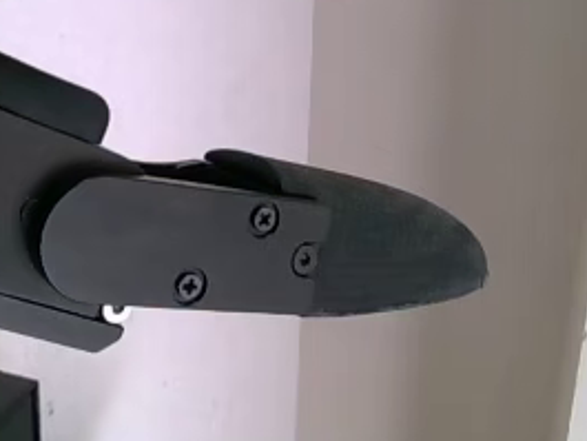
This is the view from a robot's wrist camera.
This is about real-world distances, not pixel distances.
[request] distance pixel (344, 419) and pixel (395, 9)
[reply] Approximately 11.1 in.
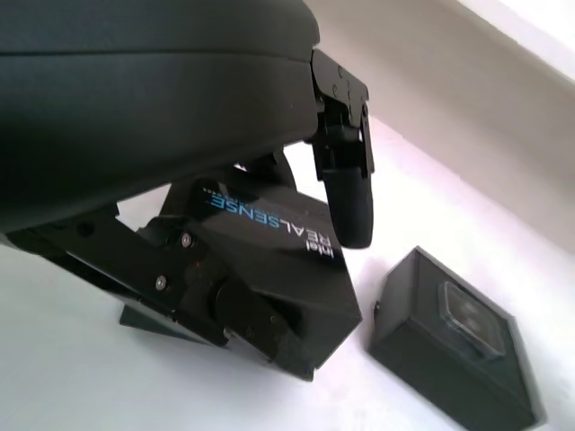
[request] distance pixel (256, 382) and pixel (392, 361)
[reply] Approximately 3.1 in.
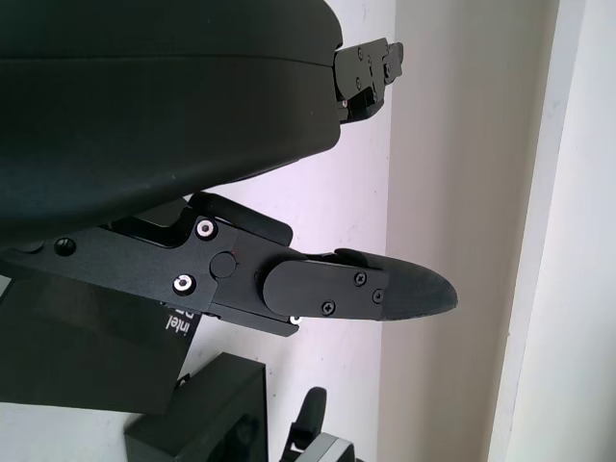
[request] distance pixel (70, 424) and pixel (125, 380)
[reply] Approximately 1.9 in.
